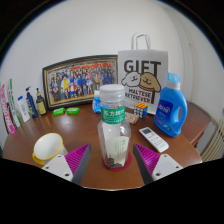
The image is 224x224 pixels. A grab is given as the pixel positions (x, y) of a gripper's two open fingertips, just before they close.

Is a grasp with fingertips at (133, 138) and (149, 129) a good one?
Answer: No

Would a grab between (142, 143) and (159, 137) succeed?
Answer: Yes

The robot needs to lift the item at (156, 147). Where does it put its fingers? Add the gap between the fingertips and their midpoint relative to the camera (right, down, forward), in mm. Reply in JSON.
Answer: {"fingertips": [[144, 146], [158, 134]], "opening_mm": 88, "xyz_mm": [143, 104, 282]}

